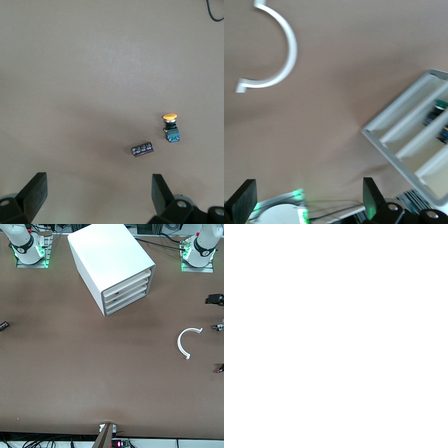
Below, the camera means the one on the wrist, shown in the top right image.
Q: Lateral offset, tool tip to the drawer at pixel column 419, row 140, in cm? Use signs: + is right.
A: +24.2
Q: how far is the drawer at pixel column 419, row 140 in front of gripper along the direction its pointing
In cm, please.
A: 26.4
